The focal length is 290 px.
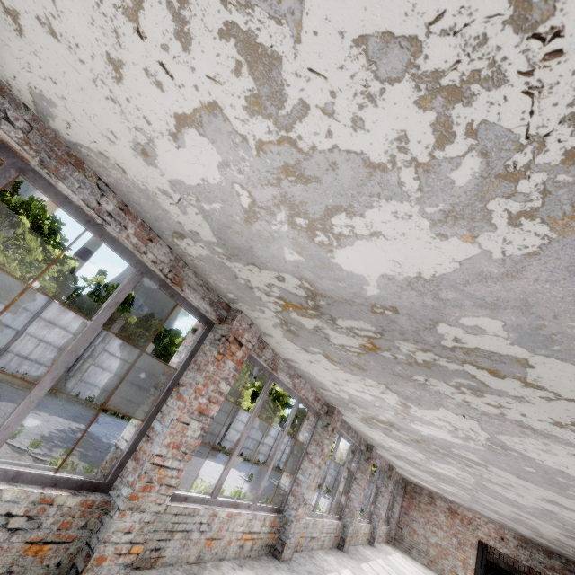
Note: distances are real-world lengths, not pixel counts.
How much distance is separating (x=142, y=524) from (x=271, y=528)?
3641mm

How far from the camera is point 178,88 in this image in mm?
1453

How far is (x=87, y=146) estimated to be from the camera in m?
2.30

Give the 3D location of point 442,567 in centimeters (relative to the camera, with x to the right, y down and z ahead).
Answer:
(771, 1392, 1430)

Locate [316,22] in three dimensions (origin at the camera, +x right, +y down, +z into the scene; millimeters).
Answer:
(100, -904, 982)

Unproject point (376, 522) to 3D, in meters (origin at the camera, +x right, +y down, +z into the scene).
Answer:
(3.87, 10.17, 12.45)

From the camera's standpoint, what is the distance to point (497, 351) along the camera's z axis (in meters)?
2.10

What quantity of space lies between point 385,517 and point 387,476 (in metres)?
3.57

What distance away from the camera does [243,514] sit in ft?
16.4

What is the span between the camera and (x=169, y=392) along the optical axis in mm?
3635

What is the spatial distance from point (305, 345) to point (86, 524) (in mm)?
3015

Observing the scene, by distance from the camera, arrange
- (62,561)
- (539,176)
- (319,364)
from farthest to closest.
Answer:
(319,364) > (62,561) > (539,176)

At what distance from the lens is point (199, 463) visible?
54.4 ft

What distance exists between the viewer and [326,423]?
702 centimetres

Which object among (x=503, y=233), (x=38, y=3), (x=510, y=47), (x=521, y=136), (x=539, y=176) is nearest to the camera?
(x=510, y=47)

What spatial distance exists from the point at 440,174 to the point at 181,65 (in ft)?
4.20

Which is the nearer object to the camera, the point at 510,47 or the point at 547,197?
the point at 510,47

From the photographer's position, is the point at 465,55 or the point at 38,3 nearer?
the point at 465,55

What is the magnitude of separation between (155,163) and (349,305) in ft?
6.19

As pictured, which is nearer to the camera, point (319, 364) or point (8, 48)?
point (8, 48)

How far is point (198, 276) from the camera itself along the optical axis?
363 cm

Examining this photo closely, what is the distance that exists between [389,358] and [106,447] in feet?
41.1

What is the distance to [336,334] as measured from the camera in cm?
322
